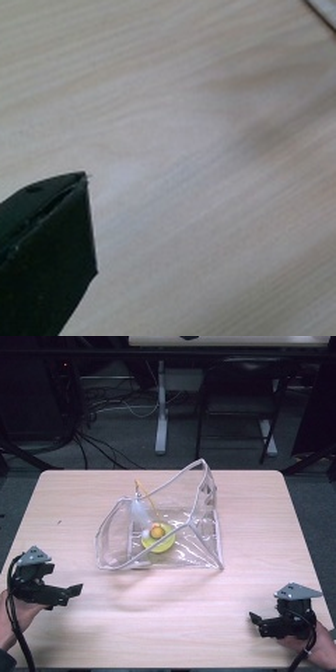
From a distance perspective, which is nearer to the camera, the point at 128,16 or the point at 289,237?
the point at 289,237

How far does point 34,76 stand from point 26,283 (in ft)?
0.537

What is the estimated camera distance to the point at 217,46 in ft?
0.734

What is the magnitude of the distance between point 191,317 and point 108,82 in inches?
4.58

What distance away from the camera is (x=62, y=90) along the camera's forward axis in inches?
8.55

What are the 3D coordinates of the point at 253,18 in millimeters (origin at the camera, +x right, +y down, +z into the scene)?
(46, -82, 231)

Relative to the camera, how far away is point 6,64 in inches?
8.91

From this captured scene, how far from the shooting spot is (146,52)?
0.225 metres

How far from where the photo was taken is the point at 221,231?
180mm

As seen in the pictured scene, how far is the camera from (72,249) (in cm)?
8.9

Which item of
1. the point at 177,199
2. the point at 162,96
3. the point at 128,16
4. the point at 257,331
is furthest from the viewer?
the point at 128,16

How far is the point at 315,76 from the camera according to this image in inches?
8.32

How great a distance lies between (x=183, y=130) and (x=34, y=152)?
0.065 metres

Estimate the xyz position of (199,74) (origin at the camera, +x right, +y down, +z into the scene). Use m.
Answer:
(0.016, -0.047, 0.217)

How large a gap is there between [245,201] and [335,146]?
0.052m

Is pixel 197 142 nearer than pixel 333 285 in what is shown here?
No

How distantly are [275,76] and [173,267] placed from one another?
10.7 centimetres

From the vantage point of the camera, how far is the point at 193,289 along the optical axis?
0.171 m

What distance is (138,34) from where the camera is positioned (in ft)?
0.755

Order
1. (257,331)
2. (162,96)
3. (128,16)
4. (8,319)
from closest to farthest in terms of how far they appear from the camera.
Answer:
(8,319) < (257,331) < (162,96) < (128,16)

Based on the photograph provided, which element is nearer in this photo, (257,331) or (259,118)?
(257,331)

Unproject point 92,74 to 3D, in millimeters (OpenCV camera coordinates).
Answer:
(-35, -45, 221)

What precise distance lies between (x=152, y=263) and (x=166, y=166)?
43 millimetres
